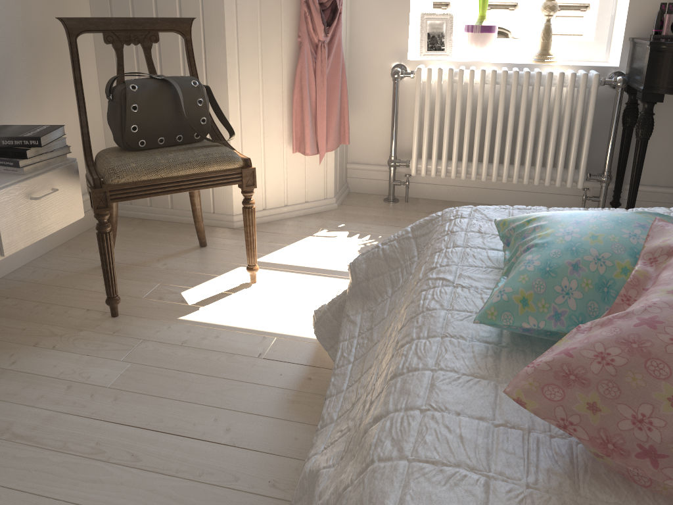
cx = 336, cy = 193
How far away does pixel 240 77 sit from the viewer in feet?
7.88

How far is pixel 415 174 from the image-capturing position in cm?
281

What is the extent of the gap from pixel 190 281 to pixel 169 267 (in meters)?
0.16

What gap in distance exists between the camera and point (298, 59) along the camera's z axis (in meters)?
2.45

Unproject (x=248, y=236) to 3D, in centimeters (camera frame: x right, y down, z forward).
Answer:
(-30, 15, 200)

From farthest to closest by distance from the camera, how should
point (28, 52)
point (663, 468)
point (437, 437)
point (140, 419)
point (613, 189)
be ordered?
1. point (613, 189)
2. point (28, 52)
3. point (140, 419)
4. point (437, 437)
5. point (663, 468)

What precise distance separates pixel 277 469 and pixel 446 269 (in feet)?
1.95

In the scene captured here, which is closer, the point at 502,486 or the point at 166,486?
the point at 502,486

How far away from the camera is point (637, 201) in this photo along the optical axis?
274cm

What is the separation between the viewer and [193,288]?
6.59ft

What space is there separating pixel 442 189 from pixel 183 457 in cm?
199

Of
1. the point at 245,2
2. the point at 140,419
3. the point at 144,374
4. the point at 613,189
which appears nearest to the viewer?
the point at 140,419

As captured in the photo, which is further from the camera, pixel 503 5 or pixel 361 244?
pixel 503 5

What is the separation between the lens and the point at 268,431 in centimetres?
134

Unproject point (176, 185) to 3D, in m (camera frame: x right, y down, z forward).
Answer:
(-0.50, -0.03, 1.83)

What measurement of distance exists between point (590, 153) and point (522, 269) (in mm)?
2169

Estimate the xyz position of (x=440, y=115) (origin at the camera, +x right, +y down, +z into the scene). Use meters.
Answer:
(0.48, -0.37, 2.70)

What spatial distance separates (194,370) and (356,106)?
5.68 ft

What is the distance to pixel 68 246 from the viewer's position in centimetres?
235

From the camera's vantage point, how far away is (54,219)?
6.05 ft

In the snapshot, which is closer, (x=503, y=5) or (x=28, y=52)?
(x=28, y=52)

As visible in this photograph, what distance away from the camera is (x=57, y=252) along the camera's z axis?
90.2 inches

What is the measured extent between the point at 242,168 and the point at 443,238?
3.13 ft
